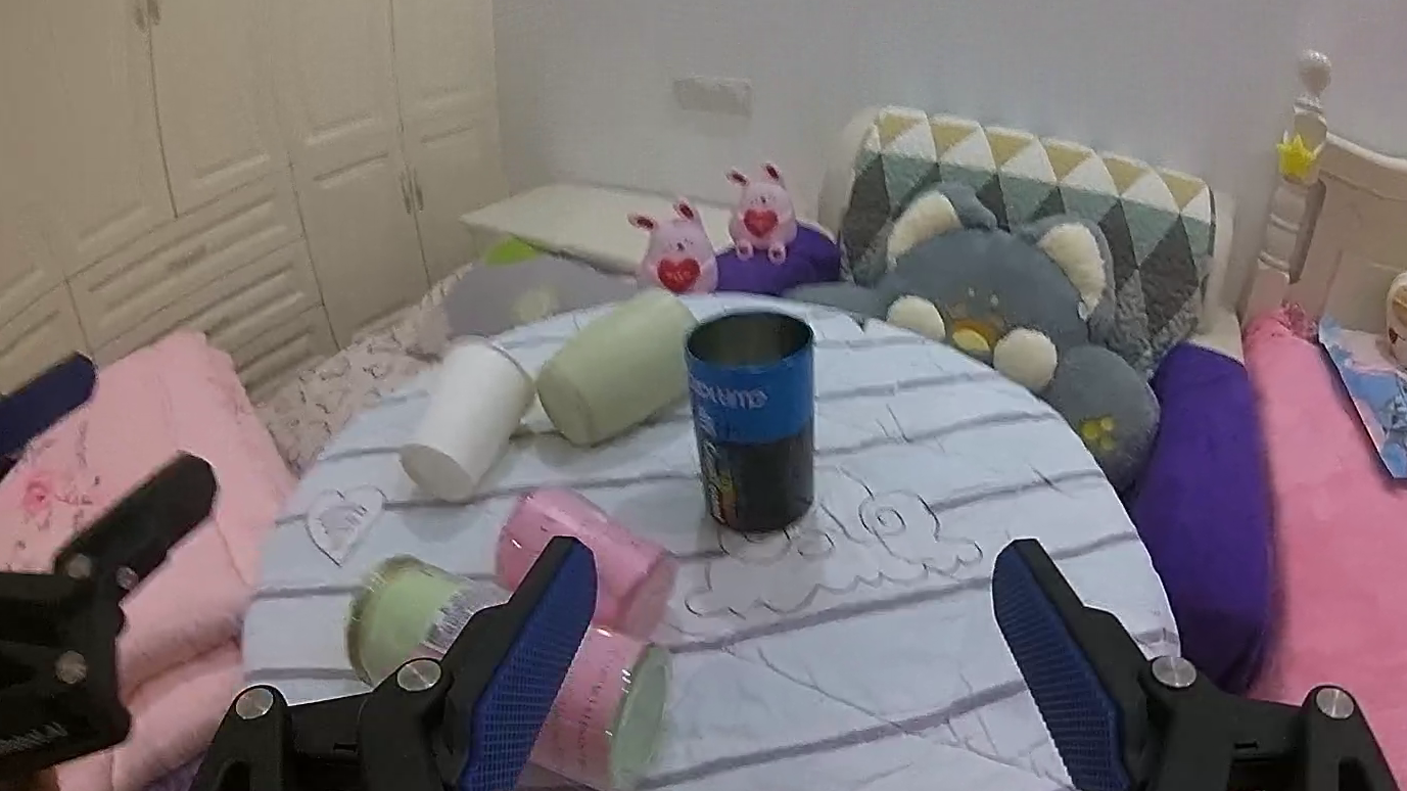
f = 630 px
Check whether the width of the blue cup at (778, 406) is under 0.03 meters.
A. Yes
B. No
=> B
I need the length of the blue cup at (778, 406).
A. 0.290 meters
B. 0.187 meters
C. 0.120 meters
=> C
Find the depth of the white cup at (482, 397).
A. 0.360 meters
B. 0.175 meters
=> A
